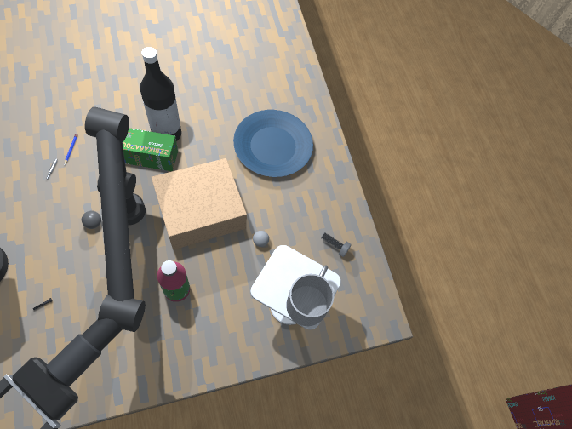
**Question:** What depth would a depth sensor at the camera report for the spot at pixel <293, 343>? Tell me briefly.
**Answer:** Approximately 3.8 ft.

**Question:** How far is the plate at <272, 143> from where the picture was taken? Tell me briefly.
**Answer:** 4.5 ft or so.

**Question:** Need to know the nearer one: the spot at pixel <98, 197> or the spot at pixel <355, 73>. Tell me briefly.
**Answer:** The spot at pixel <98, 197> is in front.

